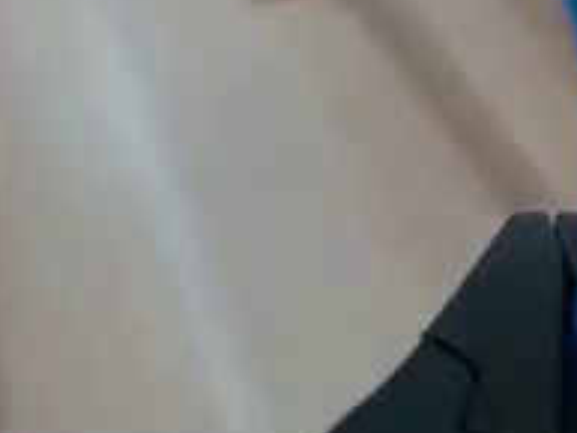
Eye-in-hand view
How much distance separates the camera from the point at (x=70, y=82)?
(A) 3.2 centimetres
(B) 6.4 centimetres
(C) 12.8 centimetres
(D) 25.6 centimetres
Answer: (D) 25.6 centimetres
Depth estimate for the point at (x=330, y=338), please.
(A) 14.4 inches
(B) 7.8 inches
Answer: (B) 7.8 inches
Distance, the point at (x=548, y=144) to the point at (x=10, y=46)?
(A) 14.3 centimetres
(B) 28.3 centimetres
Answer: (A) 14.3 centimetres
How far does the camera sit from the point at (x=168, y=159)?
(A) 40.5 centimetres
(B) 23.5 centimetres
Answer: (B) 23.5 centimetres
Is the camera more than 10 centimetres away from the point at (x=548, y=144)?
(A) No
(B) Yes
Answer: (B) Yes
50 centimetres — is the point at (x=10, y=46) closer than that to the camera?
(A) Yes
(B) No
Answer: (A) Yes
